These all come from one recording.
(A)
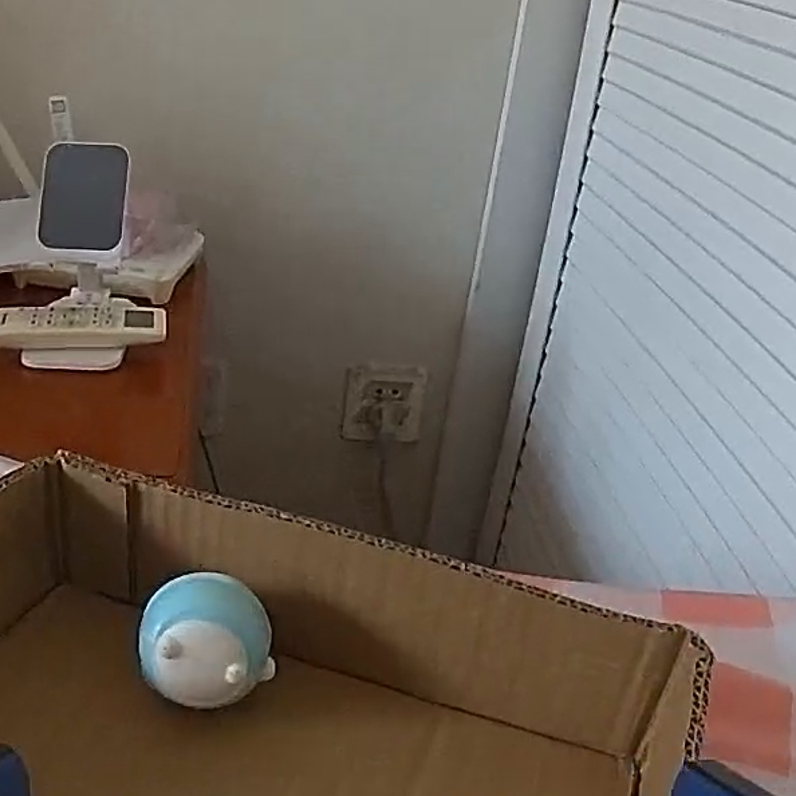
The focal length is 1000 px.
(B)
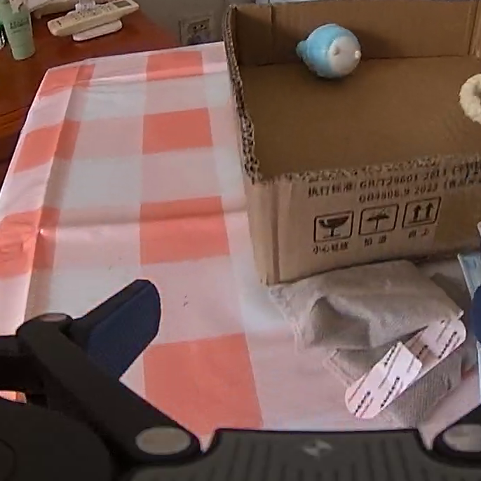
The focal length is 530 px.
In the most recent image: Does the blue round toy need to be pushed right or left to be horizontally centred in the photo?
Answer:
left
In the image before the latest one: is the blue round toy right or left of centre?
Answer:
left
